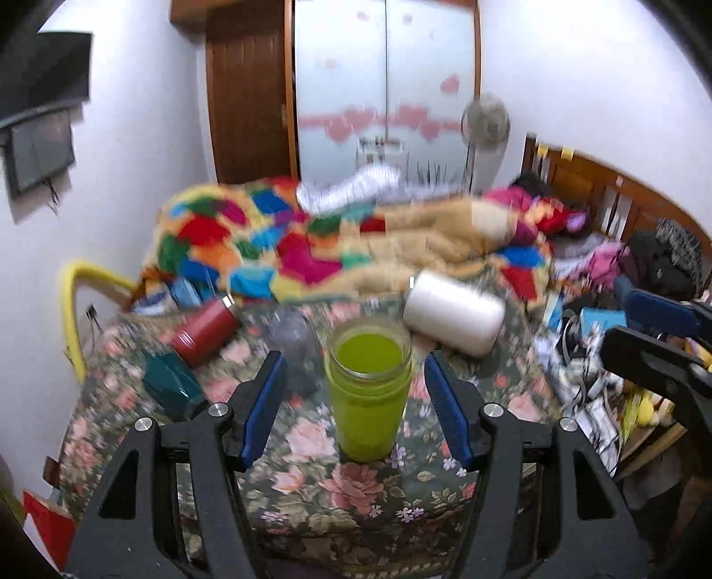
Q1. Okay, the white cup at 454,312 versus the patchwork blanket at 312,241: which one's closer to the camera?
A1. white cup

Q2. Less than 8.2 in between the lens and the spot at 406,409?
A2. no

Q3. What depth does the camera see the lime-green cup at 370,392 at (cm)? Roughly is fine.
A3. 16

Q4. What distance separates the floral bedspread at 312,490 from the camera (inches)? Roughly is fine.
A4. 9

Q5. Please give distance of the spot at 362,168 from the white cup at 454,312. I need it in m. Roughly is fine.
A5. 1.69

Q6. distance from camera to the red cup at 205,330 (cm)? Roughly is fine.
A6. 35

